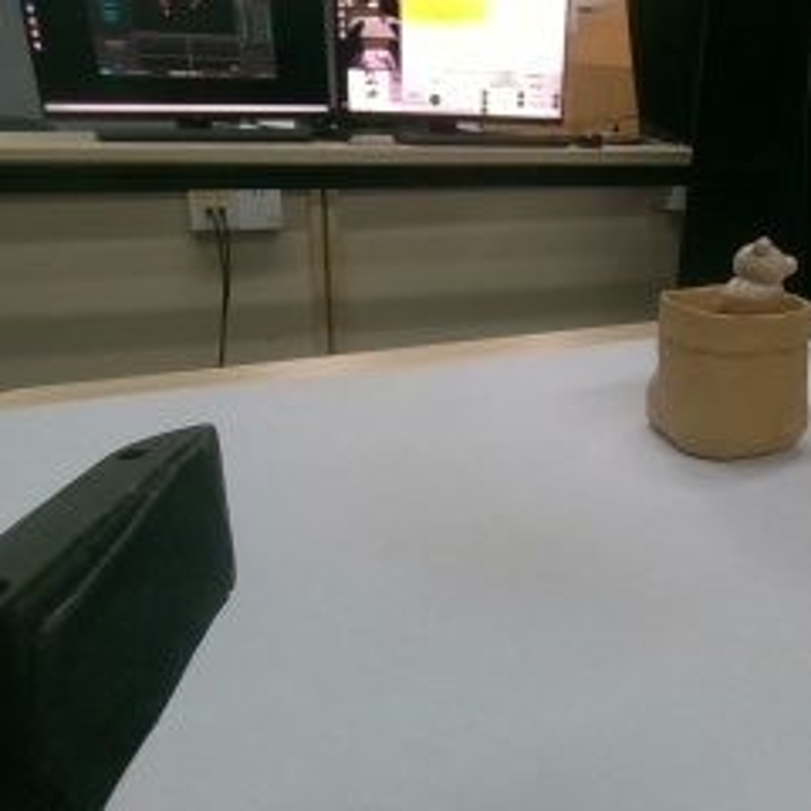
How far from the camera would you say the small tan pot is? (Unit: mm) Relative to the camera, the small tan pot sits at a depth of 367 millimetres.
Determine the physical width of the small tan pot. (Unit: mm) A grasp on the small tan pot requires a jaw opening of about 76 millimetres.
